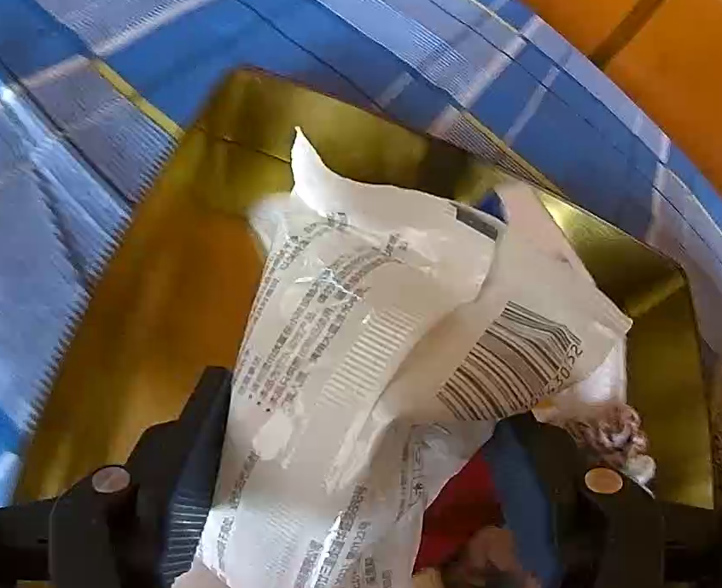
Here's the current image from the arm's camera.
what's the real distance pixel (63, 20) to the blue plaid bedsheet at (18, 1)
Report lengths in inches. Around 1.6 inches.
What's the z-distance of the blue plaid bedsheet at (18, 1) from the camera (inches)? Approximately 9.1 inches.
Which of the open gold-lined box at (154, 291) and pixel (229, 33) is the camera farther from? I'd go with pixel (229, 33).
